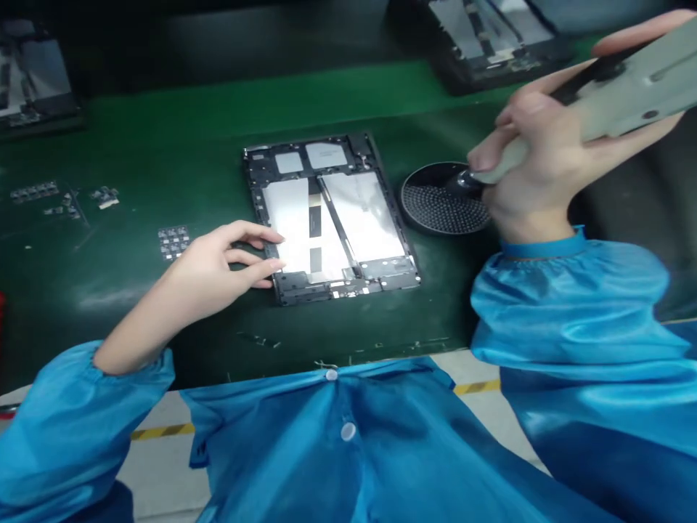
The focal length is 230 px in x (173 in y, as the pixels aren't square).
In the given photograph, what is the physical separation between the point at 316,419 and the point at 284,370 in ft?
0.331

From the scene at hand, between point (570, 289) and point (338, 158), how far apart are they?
0.867 feet

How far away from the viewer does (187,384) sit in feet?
0.694

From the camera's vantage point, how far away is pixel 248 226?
197 millimetres

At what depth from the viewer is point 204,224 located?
239 millimetres

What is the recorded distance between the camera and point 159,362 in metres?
0.174

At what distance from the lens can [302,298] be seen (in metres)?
0.231

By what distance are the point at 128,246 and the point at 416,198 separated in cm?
35.7

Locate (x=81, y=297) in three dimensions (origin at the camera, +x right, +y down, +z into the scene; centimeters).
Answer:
(-31.4, 5.8, 19.7)

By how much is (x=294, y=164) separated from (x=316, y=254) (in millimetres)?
141

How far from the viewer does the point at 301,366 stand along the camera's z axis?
247 millimetres

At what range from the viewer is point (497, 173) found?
229 millimetres

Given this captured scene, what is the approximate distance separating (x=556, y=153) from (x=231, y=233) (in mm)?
231

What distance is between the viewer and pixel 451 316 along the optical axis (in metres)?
0.301

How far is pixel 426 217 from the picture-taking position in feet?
0.976

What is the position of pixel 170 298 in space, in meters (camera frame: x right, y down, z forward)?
(-0.130, 0.036, 0.140)

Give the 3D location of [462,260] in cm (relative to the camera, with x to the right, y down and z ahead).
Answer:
(12.6, -0.3, 31.2)
